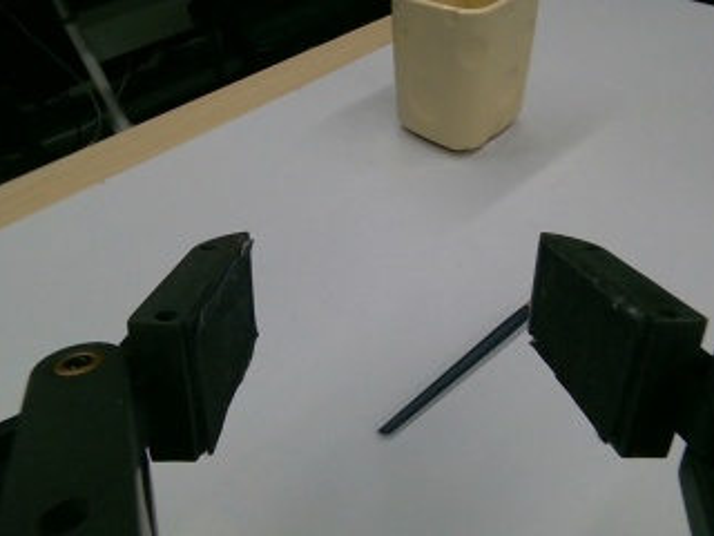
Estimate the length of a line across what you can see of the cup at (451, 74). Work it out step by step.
Real span ≈ 9.6 cm
Edges: (396, 74), (525, 74)
Apparent span = 525 − 396 = 129 px
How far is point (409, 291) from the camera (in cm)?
30.0
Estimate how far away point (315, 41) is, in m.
1.158
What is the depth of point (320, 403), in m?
0.256
